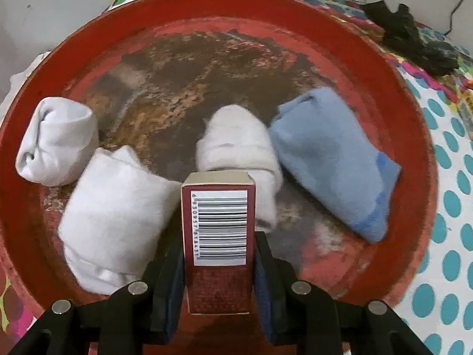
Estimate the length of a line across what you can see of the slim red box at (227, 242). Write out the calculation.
Physical size ≈ 2.7 cm
Endpoints: (183, 242), (253, 242)
Apparent size = 253 - 183 = 70 px
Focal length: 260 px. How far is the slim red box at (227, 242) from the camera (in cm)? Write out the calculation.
Depth = focal length · physical size / apparent size = 260 · 2.7 / 70 = 10.0 cm
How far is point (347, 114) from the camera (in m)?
0.132
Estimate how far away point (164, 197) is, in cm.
11.0
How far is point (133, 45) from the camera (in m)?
0.232
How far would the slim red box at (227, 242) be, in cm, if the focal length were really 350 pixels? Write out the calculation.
Depth = focal length · physical size / apparent size = 350 · 2.7 / 70 = 13.5 cm
